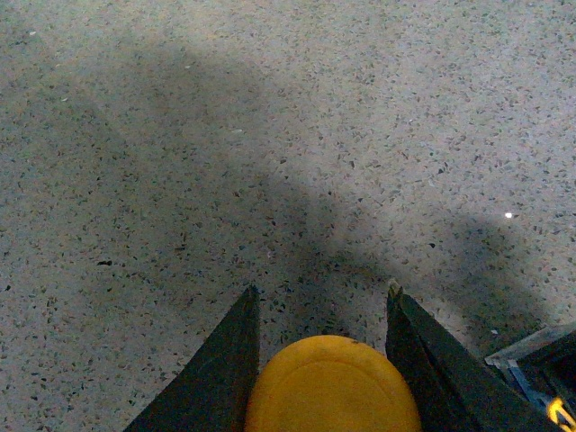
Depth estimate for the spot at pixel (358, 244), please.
0.161 meters.
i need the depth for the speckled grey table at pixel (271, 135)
0.188 meters.
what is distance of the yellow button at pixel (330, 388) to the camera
0.074 meters.
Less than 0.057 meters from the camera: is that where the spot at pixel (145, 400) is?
No.
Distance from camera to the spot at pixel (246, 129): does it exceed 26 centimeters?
No.
